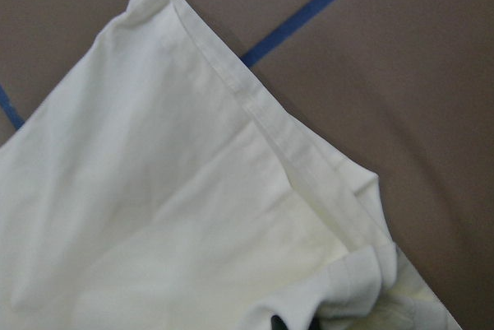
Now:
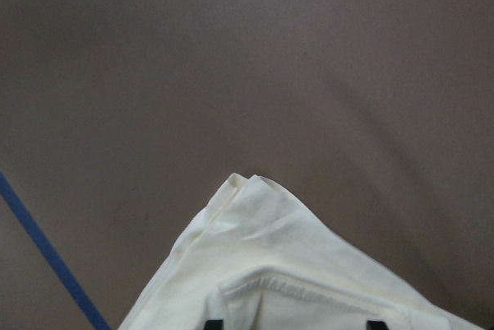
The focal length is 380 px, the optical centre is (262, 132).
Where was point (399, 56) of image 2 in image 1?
out of view
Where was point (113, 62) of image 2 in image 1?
out of view
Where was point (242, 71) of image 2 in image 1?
out of view
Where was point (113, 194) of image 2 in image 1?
out of view
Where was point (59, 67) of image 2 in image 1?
out of view
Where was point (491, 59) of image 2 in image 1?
out of view
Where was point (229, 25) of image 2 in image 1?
out of view
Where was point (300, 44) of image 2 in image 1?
out of view
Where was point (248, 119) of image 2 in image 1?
out of view
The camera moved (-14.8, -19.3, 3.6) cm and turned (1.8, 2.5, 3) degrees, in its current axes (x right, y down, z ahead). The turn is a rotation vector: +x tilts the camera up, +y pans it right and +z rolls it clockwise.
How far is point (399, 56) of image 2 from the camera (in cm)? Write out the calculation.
Match in image 1: out of view, so can't triangulate
Depth ≈ 23.5 cm
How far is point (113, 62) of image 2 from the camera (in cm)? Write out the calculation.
Match in image 1: out of view, so can't triangulate
Depth ≈ 26.5 cm
